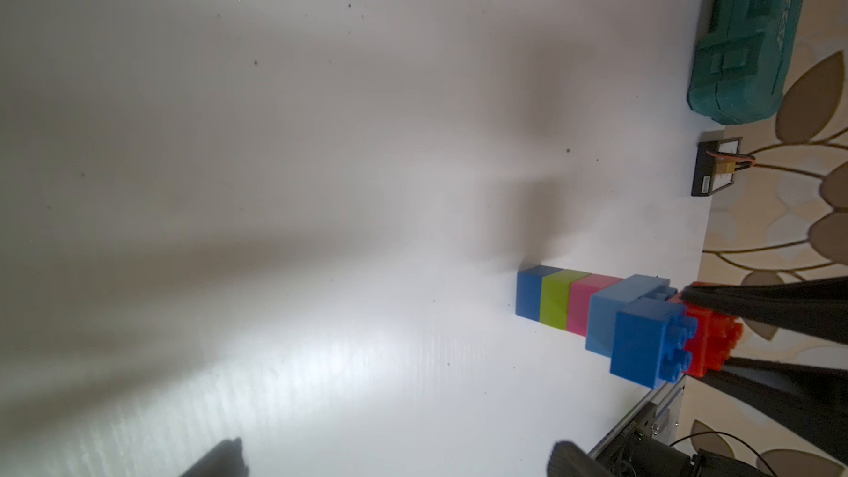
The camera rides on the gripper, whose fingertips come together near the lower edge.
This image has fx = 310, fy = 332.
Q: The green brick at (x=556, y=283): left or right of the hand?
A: Should be right.
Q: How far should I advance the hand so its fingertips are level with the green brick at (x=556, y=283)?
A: 120 mm ahead.
